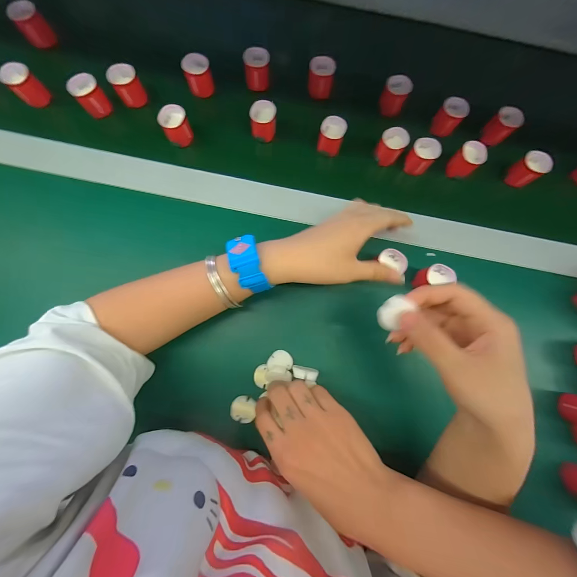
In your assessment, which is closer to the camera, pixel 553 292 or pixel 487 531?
pixel 487 531

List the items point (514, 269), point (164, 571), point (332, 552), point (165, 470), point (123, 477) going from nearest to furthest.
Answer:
point (164, 571) < point (123, 477) < point (165, 470) < point (332, 552) < point (514, 269)

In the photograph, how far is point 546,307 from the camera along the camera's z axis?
1.127 feet

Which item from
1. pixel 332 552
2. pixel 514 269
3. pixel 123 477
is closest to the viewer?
pixel 123 477

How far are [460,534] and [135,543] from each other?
199mm

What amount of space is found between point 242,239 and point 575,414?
0.401 metres

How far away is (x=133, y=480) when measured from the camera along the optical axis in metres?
0.173

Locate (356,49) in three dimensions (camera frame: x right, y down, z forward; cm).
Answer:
(17.9, -62.5, 70.8)

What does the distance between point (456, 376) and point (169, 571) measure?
0.206 m

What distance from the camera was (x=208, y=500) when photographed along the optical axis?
0.622 ft

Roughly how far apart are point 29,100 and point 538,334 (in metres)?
0.712

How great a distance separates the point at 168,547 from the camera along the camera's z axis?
0.151 meters

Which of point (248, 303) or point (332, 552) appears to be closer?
point (332, 552)

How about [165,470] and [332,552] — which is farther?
[332,552]

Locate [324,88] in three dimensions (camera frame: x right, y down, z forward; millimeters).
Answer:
(47, -259, 352)

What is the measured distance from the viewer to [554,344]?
344 millimetres

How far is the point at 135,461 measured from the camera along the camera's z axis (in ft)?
0.617

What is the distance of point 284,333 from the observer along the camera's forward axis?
0.337 metres

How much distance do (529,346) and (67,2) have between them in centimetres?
150.1

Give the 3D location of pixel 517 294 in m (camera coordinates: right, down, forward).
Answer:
(0.308, 0.008, 0.366)

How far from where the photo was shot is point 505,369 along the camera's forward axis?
7.38 inches

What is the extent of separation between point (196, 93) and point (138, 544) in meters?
0.448

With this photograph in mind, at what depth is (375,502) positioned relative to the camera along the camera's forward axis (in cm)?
19.7
